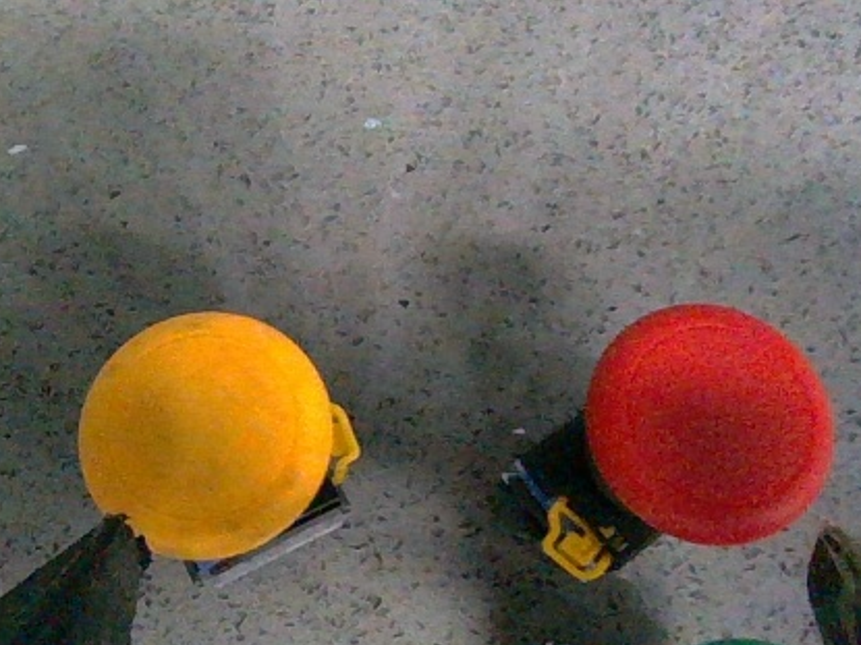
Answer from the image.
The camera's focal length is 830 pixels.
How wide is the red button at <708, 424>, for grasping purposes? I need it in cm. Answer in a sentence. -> A gripper closing on the red button at <708, 424> needs an opening of about 3.7 centimetres.
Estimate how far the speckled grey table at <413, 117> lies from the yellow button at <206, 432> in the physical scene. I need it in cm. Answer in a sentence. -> The estimated distance from the speckled grey table to the yellow button at <206, 432> is 13.8 centimetres.
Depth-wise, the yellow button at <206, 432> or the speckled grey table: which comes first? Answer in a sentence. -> In the depth comparison of the yellow button at <206, 432> and the speckled grey table, the closer one is the yellow button.
